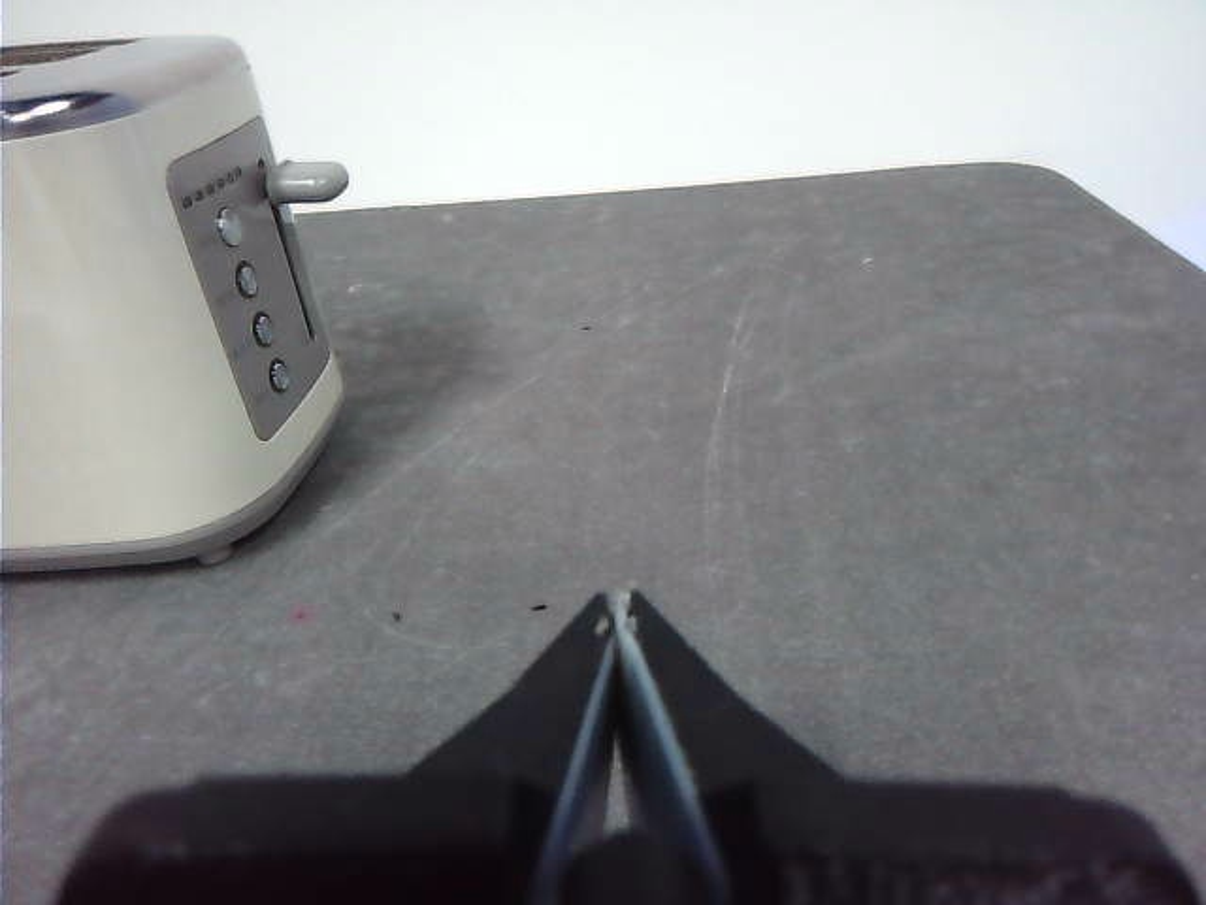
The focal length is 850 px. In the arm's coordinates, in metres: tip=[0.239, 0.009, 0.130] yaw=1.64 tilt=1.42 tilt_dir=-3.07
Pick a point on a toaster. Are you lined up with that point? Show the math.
Toaster: pixel (132, 300)
Where the gripper would land, going straight down: below the picture
Offset right in the picture ~ -0.162 m
Offset up in the picture ~ 0.179 m
Picture right, in the arm's axes = (cos(yaw), sin(yaw)) = (cos(1.64), sin(1.64)) = (-0.069, 0.998)
Picture up, in the arm's axes = (-sin(yaw), cos(yaw)) = (-0.998, -0.069)
Move = offset right * picture right + offset up * picture up = -0.162 * (-0.069, 0.998) + 0.179 * (-0.998, -0.069) = (-0.167, -0.174) m
Goal = tip + move = (0.239, 0.009) + (-0.167, -0.174) = (0.072, -0.165) m
Length of the move = sqrt((-0.167)**2 + (-0.174)**2) = 0.241 m
Lined up (within 0.02 m)? 0.241 >= 0.02, so no
